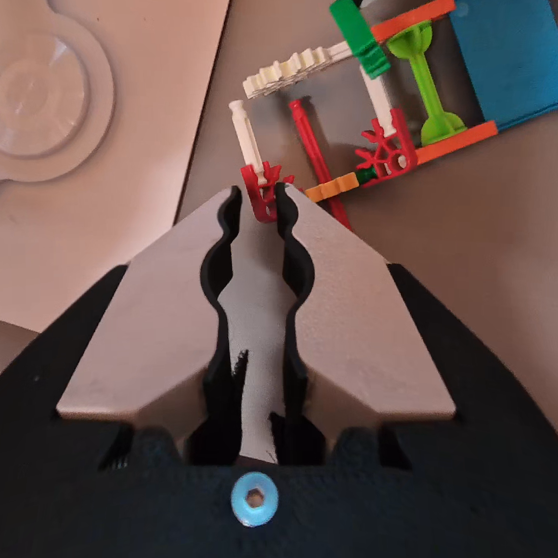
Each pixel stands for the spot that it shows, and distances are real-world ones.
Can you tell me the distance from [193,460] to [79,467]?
14.7 cm

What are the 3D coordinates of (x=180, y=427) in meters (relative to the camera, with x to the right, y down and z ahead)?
(-0.018, 0.026, 0.074)

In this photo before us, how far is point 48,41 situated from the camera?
0.17 metres

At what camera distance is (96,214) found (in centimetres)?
18.6

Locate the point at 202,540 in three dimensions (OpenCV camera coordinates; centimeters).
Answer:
(-0.9, 3.0, 5.0)

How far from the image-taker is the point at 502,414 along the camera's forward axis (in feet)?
0.22

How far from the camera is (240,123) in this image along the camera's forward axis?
0.14 metres

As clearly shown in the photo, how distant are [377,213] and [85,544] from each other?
0.16m

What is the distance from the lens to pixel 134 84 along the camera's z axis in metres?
0.18

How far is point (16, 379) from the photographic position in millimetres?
69

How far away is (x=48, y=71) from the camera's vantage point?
0.17 meters

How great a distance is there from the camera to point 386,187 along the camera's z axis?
17.8 cm

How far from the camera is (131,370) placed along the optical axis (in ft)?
0.23

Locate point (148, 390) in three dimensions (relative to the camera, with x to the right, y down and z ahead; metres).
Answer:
(-0.023, 0.018, 0.068)
